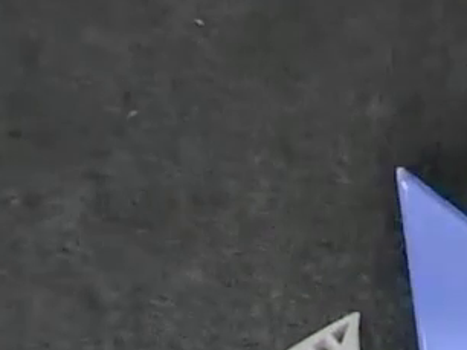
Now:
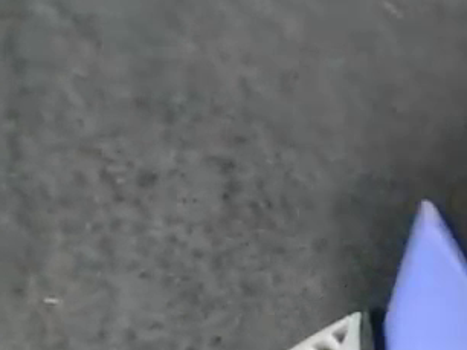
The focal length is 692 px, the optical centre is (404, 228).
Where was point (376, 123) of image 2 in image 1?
[201, 117]
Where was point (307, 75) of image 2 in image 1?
[138, 86]
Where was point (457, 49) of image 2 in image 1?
[251, 46]
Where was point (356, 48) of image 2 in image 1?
[172, 58]
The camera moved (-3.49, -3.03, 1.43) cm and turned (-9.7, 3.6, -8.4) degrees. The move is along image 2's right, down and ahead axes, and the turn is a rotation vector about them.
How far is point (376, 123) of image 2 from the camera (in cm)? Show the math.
In image 1: (201, 117)
Lens distortion: small
Corrected for the turn = (201, 117) rotated by (9.7, -3.6, 8.4) degrees = (171, -46)
Disparity in x = 171 - 376 = -205 px
Pixels from centre = 171 - 404 = -233 px
Depth = (focal length × move right - pixels from centre × move ahead) / disparity = (692 × (-3.49) - (-233) × 1.43) / (-205) = (-2415.08 - (-333.19)) / (-205) = -2081.89 / (-205) = 10.2 cm
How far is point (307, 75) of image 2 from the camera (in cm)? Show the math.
In image 1: (138, 86)
Lens distortion: small
Corrected for the turn = (138, 86) rotated by (9.7, -3.6, 8.4) degrees = (105, -92)
Disparity in x = 105 - 307 = -202 px
Pixels from centre = 105 - 404 = -299 px
Depth = (focal length × move right - pixels from centre × move ahead) / disparity = (692 × (-3.49) - (-299) × 1.43) / (-202) = (-2415.08 - (-427.57)) / (-202) = -1987.51 / (-202) = 9.8 cm
